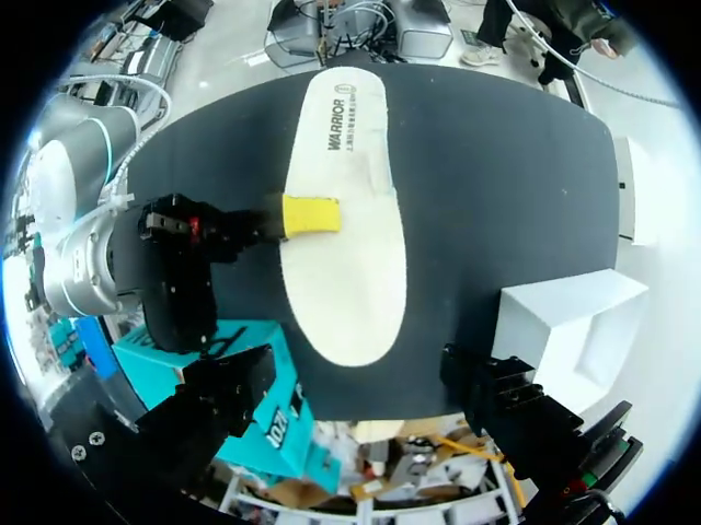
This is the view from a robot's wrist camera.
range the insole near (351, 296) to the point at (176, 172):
42.6 cm.
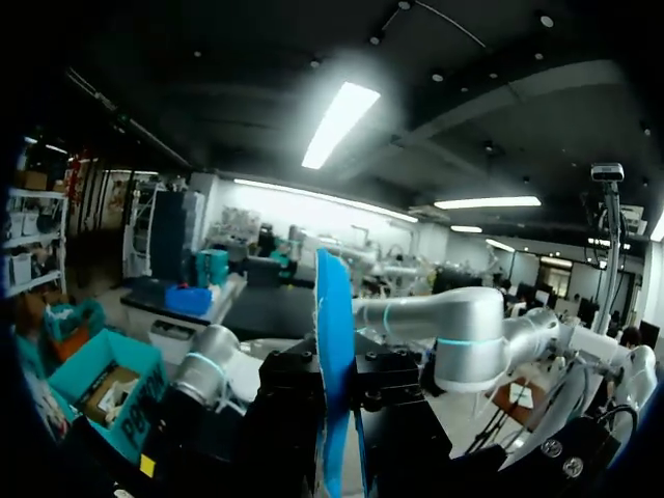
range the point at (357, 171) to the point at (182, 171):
517.8 cm.
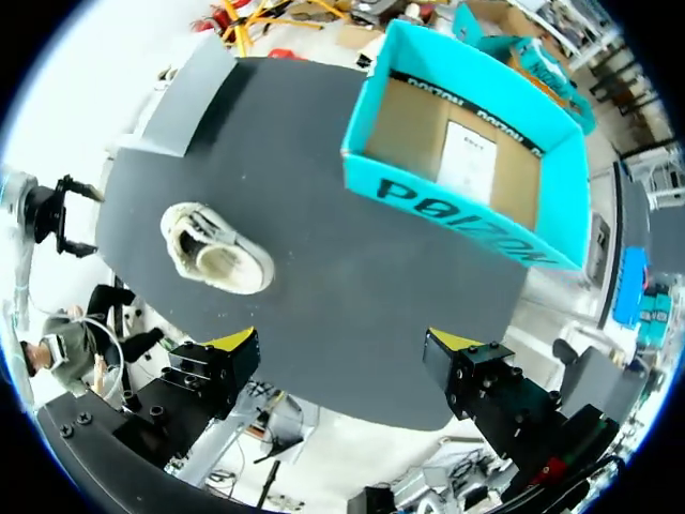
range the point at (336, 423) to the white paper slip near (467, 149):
153.3 cm.
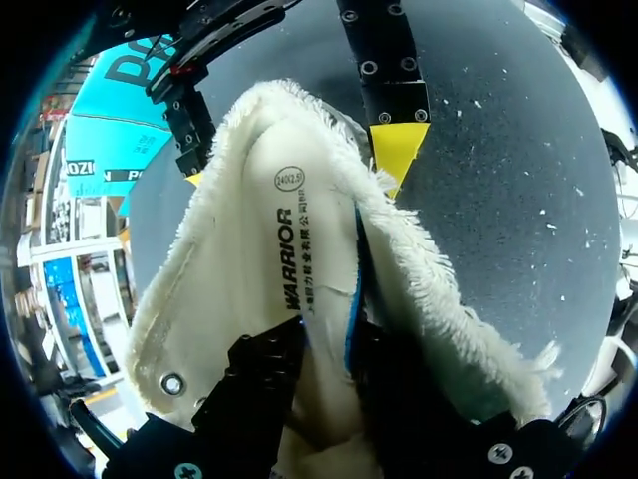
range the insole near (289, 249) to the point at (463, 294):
9.1 cm.
